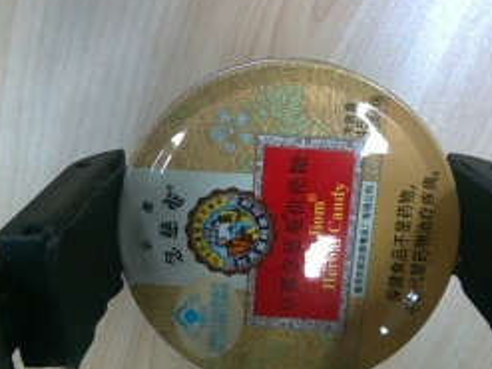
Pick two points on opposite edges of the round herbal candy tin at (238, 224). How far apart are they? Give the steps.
Real size ≈ 6.8 cm
Opposite edges: (120, 224), (457, 224)
Size in the image = 457 − 120 = 337 px
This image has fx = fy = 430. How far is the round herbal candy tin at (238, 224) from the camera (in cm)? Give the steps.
Depth = focal length × real size / size in the image = 430 × 6.8 / 337 = 8.7 cm
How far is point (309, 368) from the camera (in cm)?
9.1
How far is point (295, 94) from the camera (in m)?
0.082
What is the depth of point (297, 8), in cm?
15.4
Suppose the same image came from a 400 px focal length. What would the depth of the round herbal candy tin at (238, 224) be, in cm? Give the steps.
Depth = focal length × real size / size in the image = 400 × 6.8 / 337 = 8.1 cm
